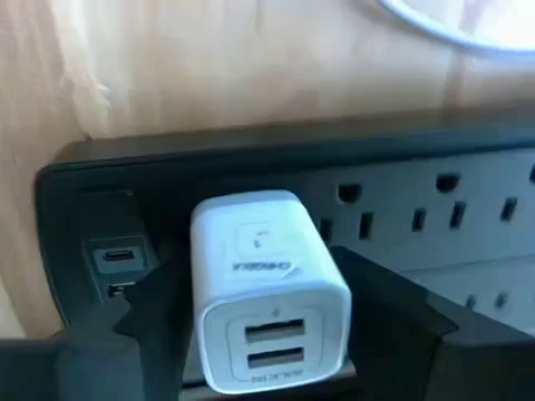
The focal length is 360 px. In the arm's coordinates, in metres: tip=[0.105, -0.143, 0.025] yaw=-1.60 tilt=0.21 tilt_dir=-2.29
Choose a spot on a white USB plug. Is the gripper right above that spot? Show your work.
White USB plug: at (272, 293)
Going straight down, the gripper lands at: (267, 263)
Error right in the image ≈ -0.009 m
Error up in the image ≈ 0.018 m (measured parallel to the ground, though from here the point appears below the landing spot)
Image right, in the arm's axes = (cos(yaw), sin(yaw)) = (cos(-1.60), sin(-1.60)) = (-0.029, -1.000)
Image up, in the arm's axes = (-sin(yaw), cos(yaw)) = (1.000, -0.029)
Move = error right * image right + error up * image up = -0.009 * (-0.029, -1.000) + 0.018 * (1.000, -0.029) = (0.018, 0.008) m
Goal = tip + move = (0.105, -0.143) + (0.018, 0.008) = (0.123, -0.135) m
Length of the move = sqrt(0.018^2 + 0.008^2) = 0.01970 m
Lined up (within 0.02 m)? 0.01970 < 0.02, so yes
